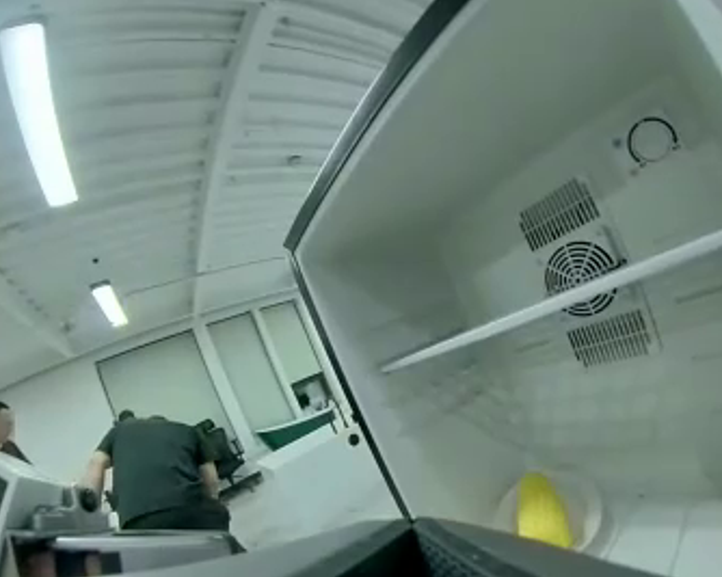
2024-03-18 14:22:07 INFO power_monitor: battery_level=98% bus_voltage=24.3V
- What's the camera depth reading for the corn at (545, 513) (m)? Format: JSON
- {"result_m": 0.24}
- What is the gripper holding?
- Nothing that can be seen
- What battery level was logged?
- The logged battery level was 98%.
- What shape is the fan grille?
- Round
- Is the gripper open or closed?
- It looks closed, with its dark parts meeting at the bottom edge.
